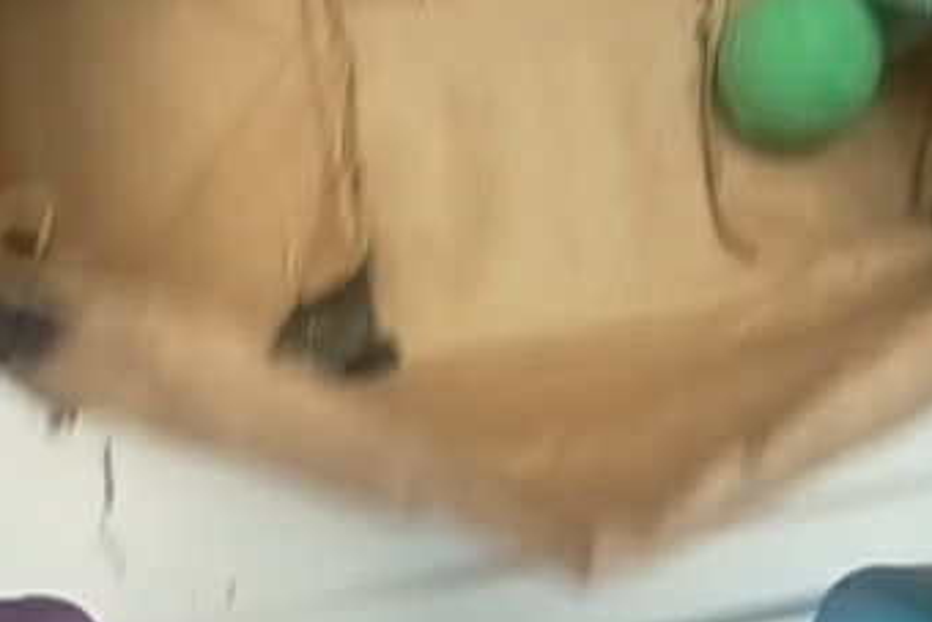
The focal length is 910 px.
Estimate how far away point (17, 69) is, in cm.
26.3
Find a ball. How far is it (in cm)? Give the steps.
Location: (801, 50)
Edges: (719, 60), (884, 60)
Span in the image = 884 - 719 = 165 px
Physical span ≈ 4.2 cm
Depth = focal length × physical span / span in the image = 910 × 4.2 / 165 = 23.2 cm
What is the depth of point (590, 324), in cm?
26.1
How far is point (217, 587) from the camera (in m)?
0.239
